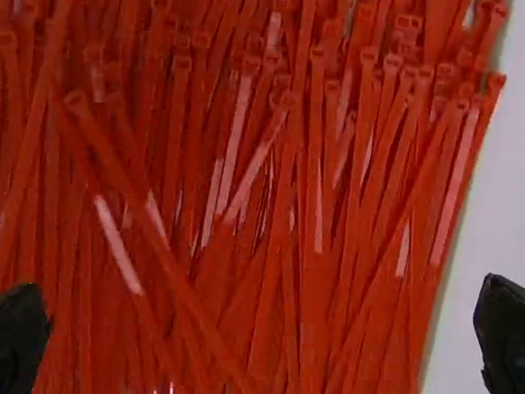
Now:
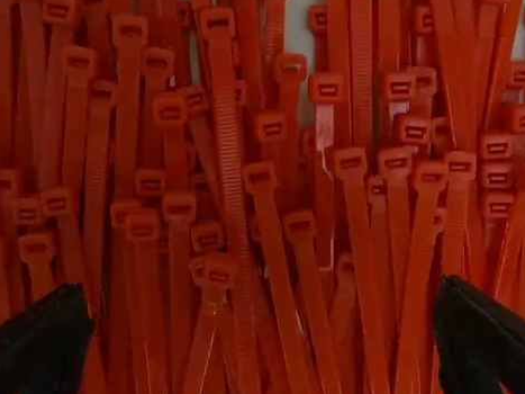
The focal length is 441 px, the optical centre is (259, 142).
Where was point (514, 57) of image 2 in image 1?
[464, 24]
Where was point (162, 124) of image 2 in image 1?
[275, 10]
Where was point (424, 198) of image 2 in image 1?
[402, 86]
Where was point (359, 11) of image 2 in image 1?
out of view
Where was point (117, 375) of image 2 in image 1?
[208, 155]
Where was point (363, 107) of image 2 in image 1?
[380, 29]
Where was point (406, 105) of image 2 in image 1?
[403, 34]
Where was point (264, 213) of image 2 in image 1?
[316, 74]
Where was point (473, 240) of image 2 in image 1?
[422, 120]
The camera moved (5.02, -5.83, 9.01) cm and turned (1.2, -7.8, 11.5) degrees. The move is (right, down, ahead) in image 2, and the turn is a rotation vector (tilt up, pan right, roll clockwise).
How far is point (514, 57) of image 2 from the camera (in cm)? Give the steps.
Same point in image 1: (464, 24)
Lens distortion: small
Without the rotation = (464, 24) rotated by (-1.2, 7.8, -11.5) degrees = (511, -22)
Parallax in y = -22 - 57 = -79 px
Pixels from centre = -22 - 142 = -164 px
Depth = (focal length * move down - pixels from centre * move ahead) / parallax = (441 * (-5.83) - (-164) * 9.01) / (-79) = (-2571.03 - (-1477.64)) / (-79) = -1093.39 / (-79) = 13.8 cm
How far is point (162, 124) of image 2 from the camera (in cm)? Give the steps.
Same point in image 1: (275, 10)
Lens distortion: small
Without the rotation = (275, 10) rotated by (-1.2, 7.8, -11.5) degrees = (309, 12)
Parallax in x = 309 - 162 = 147 px
Pixels from centre = 309 - 259 = 50 px
Depth = (focal length * move right - pixels from centre * move ahead) / parallax = (441 * 5.02 - 50 * 9.01) / 147 = (2213.82 - 450.5) / 147 = 1763.32 / 147 = 12.0 cm
